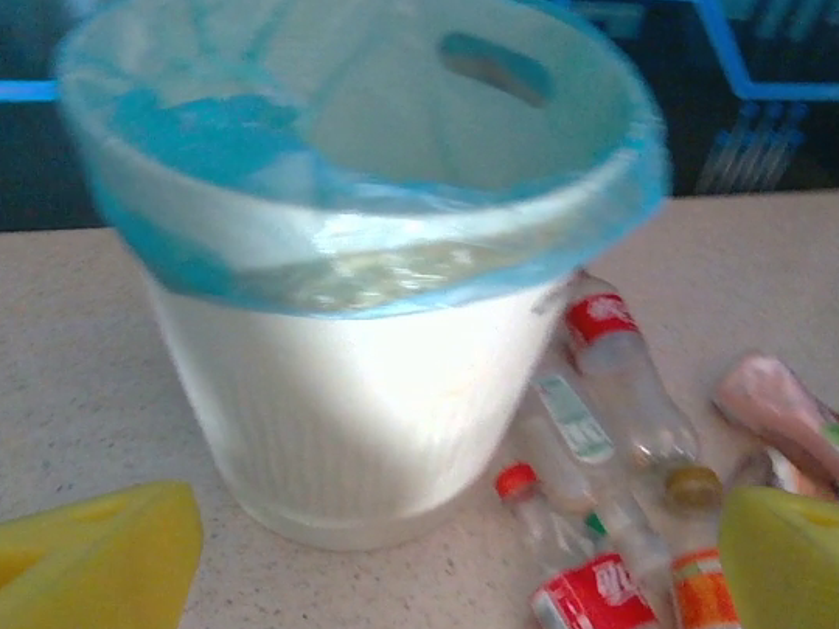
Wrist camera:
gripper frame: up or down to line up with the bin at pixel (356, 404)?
Down.

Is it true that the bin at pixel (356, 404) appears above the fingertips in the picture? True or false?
True.

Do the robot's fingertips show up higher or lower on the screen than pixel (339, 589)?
Higher.

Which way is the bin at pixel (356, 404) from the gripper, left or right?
Left.

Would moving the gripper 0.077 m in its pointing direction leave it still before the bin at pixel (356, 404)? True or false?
True.

